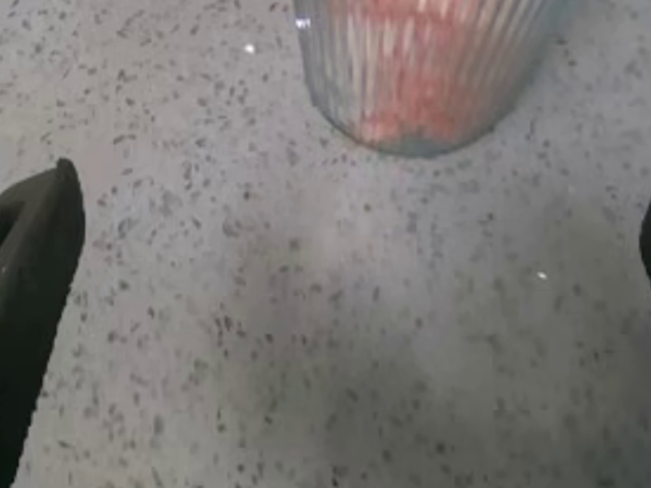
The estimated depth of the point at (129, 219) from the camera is 9.3 inches.
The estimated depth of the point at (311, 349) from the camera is 8.7 inches.
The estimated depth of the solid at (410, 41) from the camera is 7.1 inches.
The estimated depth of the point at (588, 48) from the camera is 10.1 inches.
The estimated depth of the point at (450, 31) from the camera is 6.9 inches.
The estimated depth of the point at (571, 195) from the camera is 9.4 inches.
